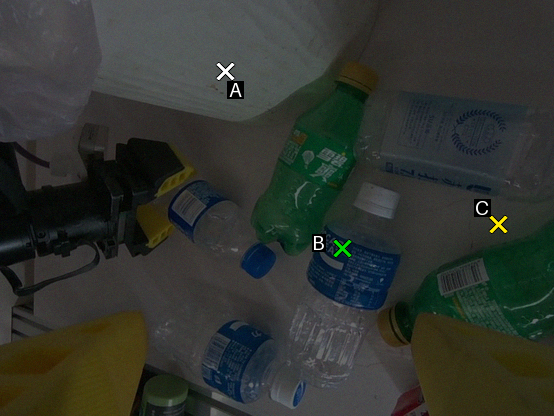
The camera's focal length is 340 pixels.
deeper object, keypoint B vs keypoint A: keypoint B
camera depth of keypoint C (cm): 24.6
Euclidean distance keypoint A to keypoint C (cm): 21.9
